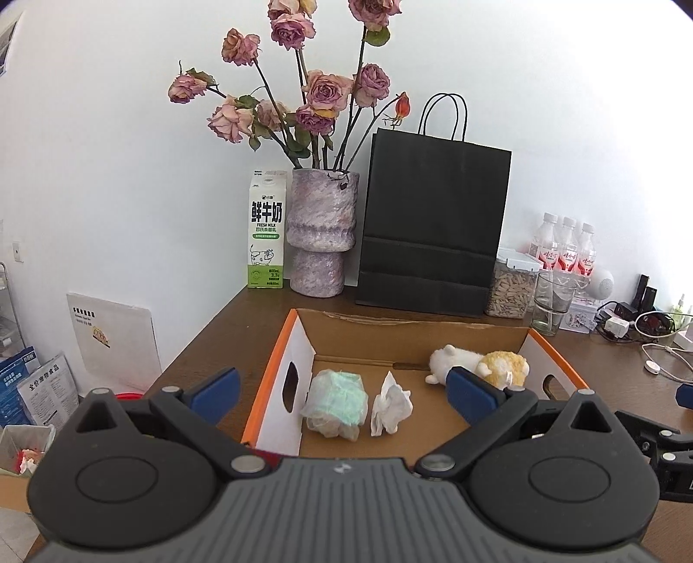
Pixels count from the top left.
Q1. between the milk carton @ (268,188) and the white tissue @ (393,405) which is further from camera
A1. The milk carton.

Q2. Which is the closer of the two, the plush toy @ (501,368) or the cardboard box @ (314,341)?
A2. The plush toy.

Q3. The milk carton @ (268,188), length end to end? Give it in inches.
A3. ~9.2 inches.

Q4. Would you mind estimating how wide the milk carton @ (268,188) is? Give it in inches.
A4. ~2.7 inches.

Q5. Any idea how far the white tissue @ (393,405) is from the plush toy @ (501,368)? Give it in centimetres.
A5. ~11.5 centimetres.

